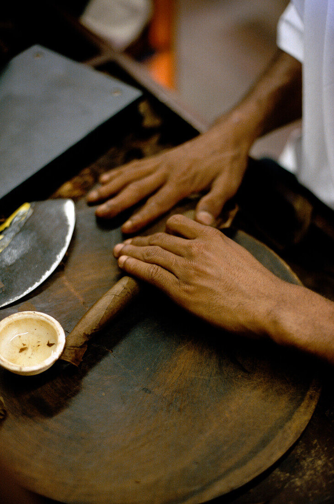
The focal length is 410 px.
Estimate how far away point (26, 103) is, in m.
0.50
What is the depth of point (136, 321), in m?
0.38
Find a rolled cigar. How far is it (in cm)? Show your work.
Location: (121, 293)
Edges: (60, 357), (234, 205)
Span in the image = √((234 - 60)² + (357 - 205)²) = 231 px
True span ≈ 20.5 cm
Distance from the camera = focal length · true span / span in the image = 410 · 20.5 / 231 = 36.4 cm
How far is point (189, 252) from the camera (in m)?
0.40
